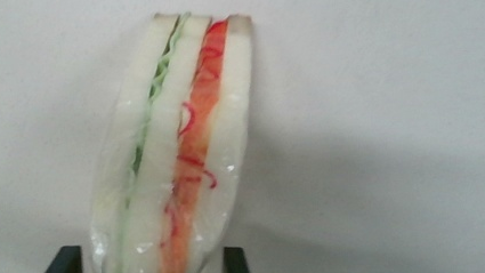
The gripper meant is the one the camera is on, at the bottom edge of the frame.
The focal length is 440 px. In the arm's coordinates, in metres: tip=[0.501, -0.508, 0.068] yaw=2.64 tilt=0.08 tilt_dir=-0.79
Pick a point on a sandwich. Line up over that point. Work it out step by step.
Sandwich: at (174, 166)
Going straight down, the gripper lands at: (154, 266)
Error right in the picture ≈ 0.007 m
Error up in the picture ≈ 0.038 m
Picture right, in the arm's axes = (cos(yaw), sin(yaw)) = (cos(2.64), sin(2.64)) = (-0.877, 0.481)
Picture up, in the arm's axes = (-sin(yaw), cos(yaw)) = (-0.481, -0.877)
Move = error right × picture right + error up × picture up = 0.007 × (-0.877, 0.481) + 0.038 × (-0.481, -0.877) = (-0.024, -0.030) m
Goal = tip + move = (0.501, -0.508) + (-0.024, -0.030) = (0.477, -0.538) m
Length of the move = √((-0.024)² + (-0.030)²) = 0.038 m
Lined up already (within 0.02 m)? 0.038 ≥ 0.02, so no
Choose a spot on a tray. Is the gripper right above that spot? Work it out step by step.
Tray: at (388, 73)
Going straight down, the gripper lands at: (154, 266)
Error right in the picture ≈ 0.103 m
Error up in the picture ≈ 0.068 m
Picture right, in the arm's axes = (cos(yaw), sin(yaw)) = (cos(2.64), sin(2.64)) = (-0.877, 0.481)
Picture up, in the arm's axes = (-sin(yaw), cos(yaw)) = (-0.481, -0.877)
Move = error right × picture right + error up × picture up = 0.103 × (-0.877, 0.481) + 0.068 × (-0.481, -0.877) = (-0.123, -0.010) m
Goal = tip + move = (0.501, -0.508) + (-0.123, -0.010) = (0.378, -0.518) m
Length of the move = √((-0.123)² + (-0.010)²) = 0.123 m
Lined up (within 0.02 m)? 0.123 ≥ 0.02, so no
